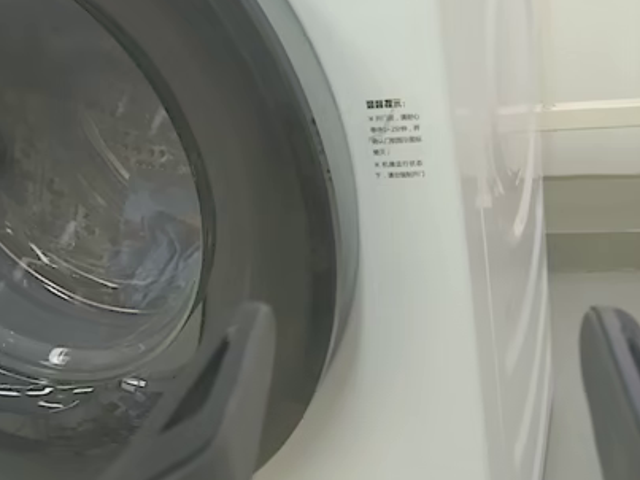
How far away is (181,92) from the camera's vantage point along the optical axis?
0.43 meters

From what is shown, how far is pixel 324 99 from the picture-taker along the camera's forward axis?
0.42 metres

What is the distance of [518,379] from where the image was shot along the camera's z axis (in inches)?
24.87

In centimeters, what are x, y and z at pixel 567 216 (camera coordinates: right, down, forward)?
(42.4, -4.0, 130.8)

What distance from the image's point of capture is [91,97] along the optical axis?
555 mm

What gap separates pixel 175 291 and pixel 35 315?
121mm

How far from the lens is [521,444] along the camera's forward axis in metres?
0.65

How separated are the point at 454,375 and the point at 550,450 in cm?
47.4

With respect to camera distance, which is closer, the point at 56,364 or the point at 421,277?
the point at 421,277

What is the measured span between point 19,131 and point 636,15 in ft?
3.54

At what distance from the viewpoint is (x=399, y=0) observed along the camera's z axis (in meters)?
0.40

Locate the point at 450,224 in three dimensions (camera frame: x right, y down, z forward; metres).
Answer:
(0.074, -0.009, 0.441)

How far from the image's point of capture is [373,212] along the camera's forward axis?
0.45 metres

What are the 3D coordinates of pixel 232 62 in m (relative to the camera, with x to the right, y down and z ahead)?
(-0.043, -0.087, 0.394)

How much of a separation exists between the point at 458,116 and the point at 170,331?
0.863ft

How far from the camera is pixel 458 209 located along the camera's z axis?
17.20 inches

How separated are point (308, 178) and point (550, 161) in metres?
1.15

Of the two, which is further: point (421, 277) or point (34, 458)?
point (34, 458)

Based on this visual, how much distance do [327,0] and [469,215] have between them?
14.4 cm

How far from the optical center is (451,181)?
43.1 centimetres
